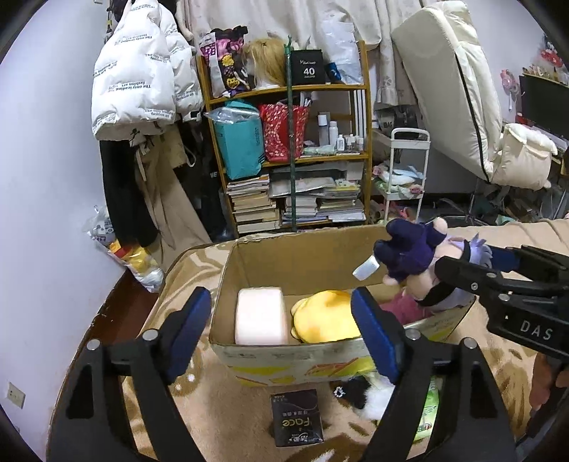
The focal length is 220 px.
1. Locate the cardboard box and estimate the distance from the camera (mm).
(285,352), 146 mm
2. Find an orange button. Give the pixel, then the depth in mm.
I can't answer that: there isn't an orange button in the photo.
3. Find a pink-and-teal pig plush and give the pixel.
This image doesn't seem to have a pink-and-teal pig plush in it.
